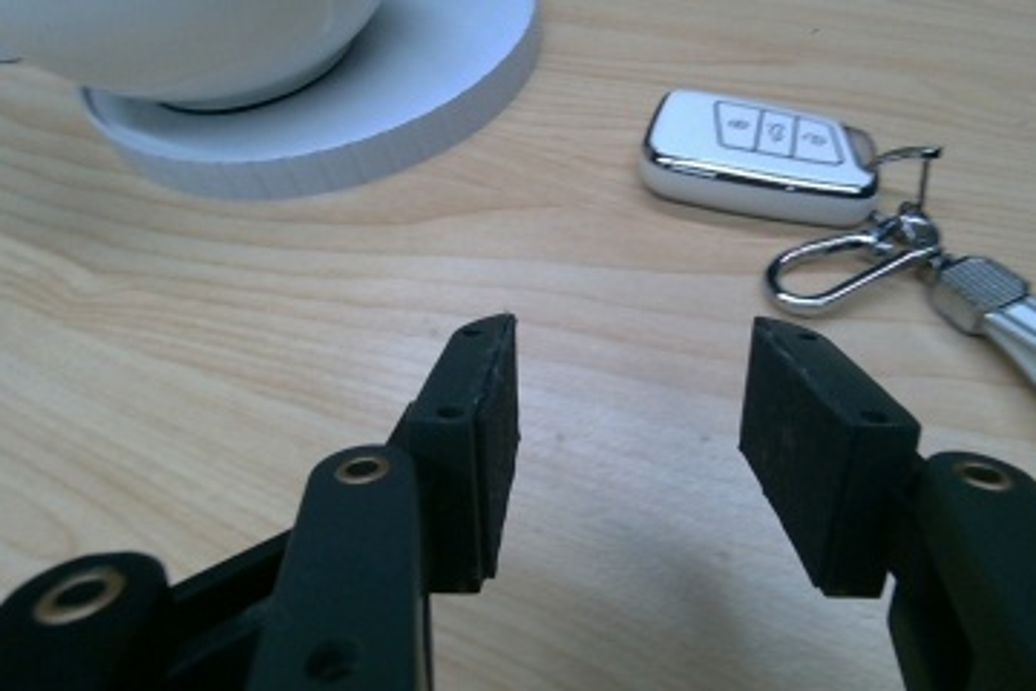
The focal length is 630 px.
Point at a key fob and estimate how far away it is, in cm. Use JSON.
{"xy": [749, 156], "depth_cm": 17.3}
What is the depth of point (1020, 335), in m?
0.14
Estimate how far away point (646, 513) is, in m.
0.14
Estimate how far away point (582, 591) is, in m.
0.13
